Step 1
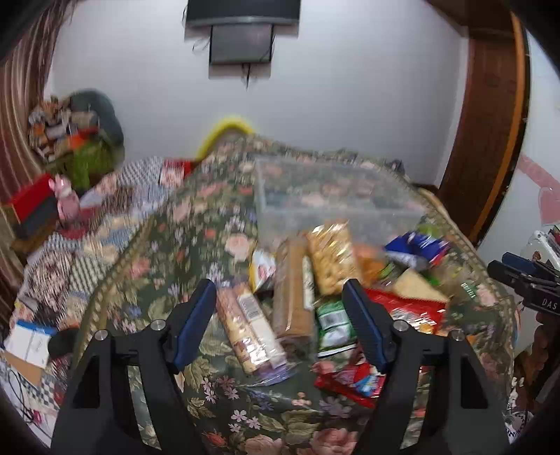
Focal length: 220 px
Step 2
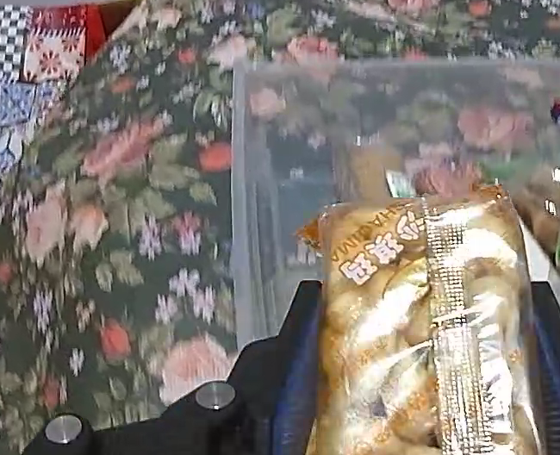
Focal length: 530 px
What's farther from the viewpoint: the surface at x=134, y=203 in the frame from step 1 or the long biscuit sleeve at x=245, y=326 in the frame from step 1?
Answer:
the surface at x=134, y=203 in the frame from step 1
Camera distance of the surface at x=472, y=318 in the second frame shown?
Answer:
about 8.7 centimetres
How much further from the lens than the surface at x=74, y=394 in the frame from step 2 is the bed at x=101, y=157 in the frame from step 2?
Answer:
about 11.1 centimetres
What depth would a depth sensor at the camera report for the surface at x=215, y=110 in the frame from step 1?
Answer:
about 126.8 centimetres
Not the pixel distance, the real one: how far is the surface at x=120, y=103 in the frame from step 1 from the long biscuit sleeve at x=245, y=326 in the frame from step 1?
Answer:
about 172.2 centimetres
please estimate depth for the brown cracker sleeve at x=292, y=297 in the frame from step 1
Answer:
about 19.3 centimetres
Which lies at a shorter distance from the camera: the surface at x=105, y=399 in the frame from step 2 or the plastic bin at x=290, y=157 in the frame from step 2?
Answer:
the surface at x=105, y=399 in the frame from step 2
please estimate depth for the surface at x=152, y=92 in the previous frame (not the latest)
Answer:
about 107.3 centimetres
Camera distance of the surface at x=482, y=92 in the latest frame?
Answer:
about 28.0 centimetres
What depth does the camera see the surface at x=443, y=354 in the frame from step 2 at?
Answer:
about 8.6 centimetres
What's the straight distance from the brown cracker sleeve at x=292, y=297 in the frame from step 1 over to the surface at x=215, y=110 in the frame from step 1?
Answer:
about 144.3 centimetres
